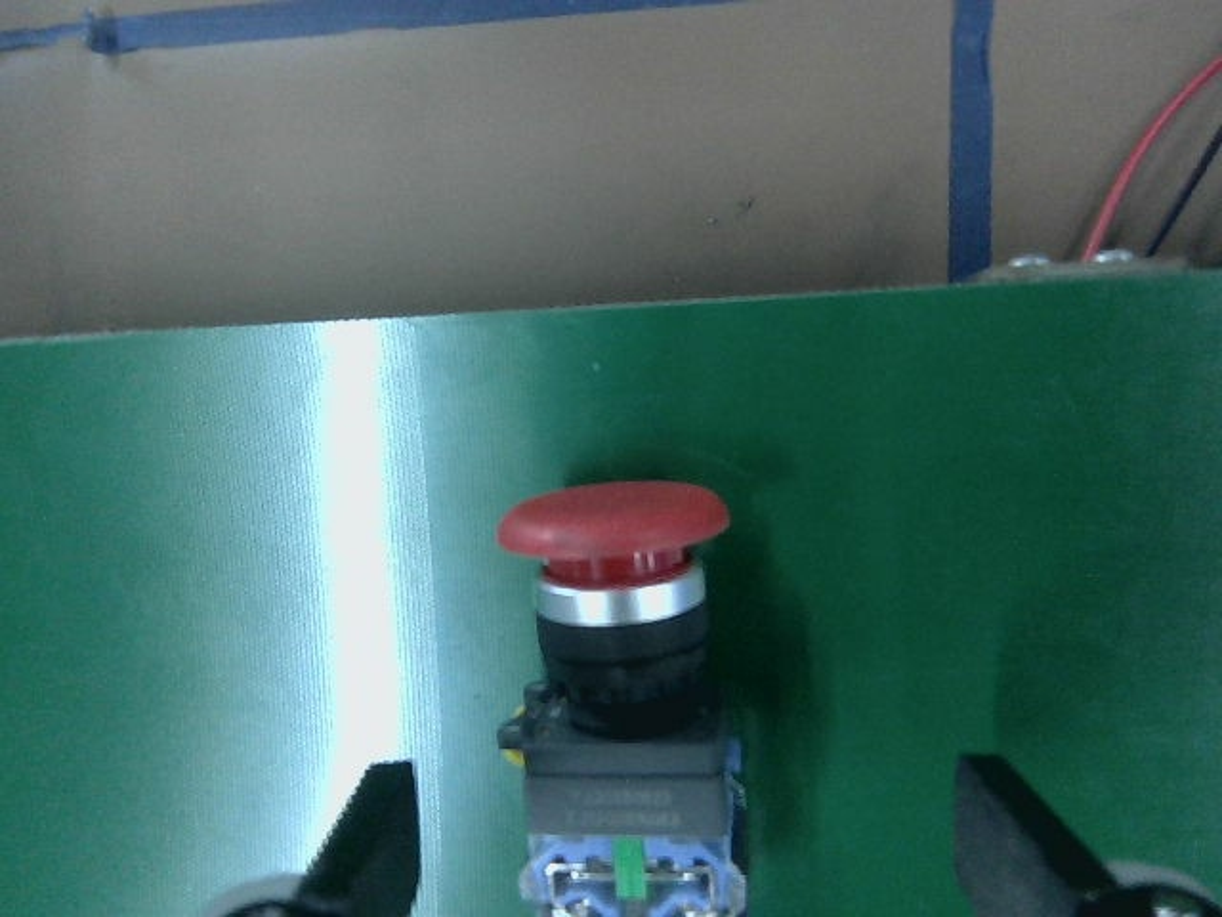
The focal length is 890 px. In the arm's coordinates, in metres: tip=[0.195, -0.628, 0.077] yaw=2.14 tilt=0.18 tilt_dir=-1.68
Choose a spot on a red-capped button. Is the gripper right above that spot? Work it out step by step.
Red-capped button: pixel (621, 533)
Going straight down, the gripper lands at: (680, 778)
Error right in the picture ≈ -0.008 m
Error up in the picture ≈ 0.045 m
Picture right, in the arm's axes = (cos(yaw), sin(yaw)) = (cos(2.14), sin(2.14)) = (-0.539, 0.842)
Picture up, in the arm's axes = (-sin(yaw), cos(yaw)) = (-0.842, -0.539)
Move = error right × picture right + error up × picture up = -0.008 × (-0.539, 0.842) + 0.045 × (-0.842, -0.539) = (-0.034, -0.031) m
Goal = tip + move = (0.195, -0.628) + (-0.034, -0.031) = (0.161, -0.659) m
Distance to move = √((-0.034)² + (-0.031)²) = 0.046 m
Lined up (within 0.02 m)? 0.046 ≥ 0.02, so no
